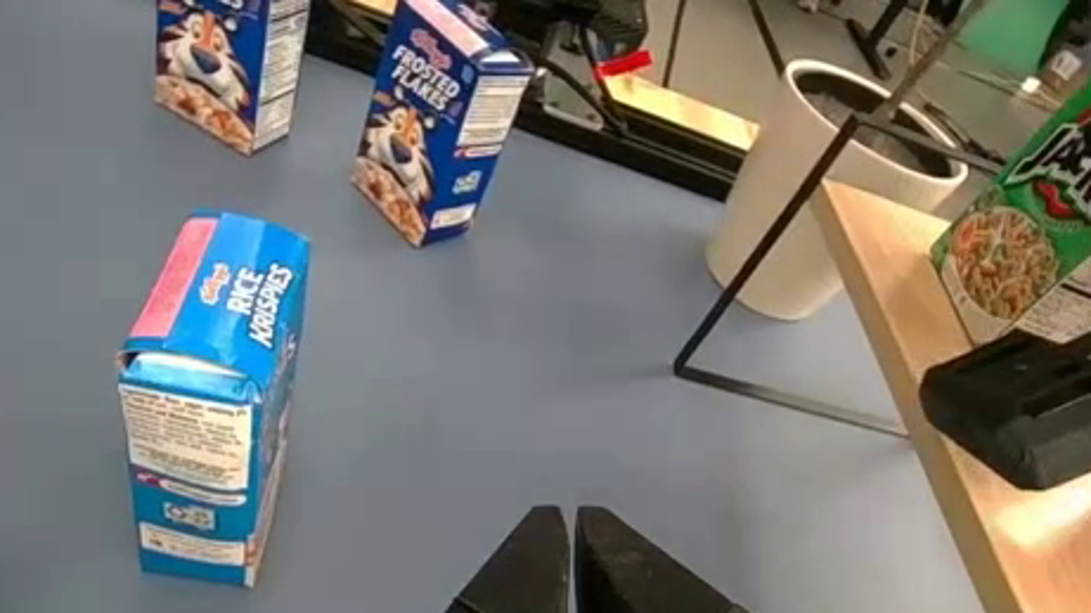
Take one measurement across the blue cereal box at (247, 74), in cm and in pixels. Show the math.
True size: about 8.5 cm
Endpoints: (157, 74), (297, 74)
Apparent size = 297 - 157 = 140 px
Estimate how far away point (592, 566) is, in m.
0.09
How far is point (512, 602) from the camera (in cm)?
7.6
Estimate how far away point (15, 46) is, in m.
0.47
